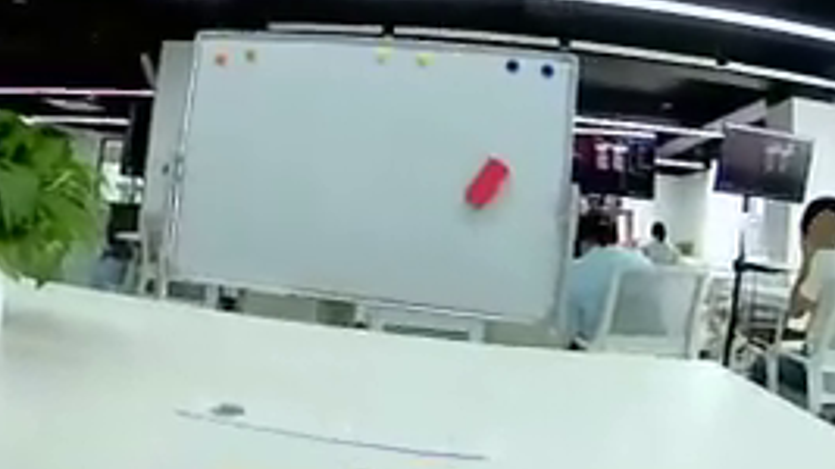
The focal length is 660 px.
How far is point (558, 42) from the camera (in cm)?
502.9
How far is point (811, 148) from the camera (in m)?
2.882
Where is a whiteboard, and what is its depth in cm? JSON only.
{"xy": [336, 151], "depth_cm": 146.9}
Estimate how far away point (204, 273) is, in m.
1.520
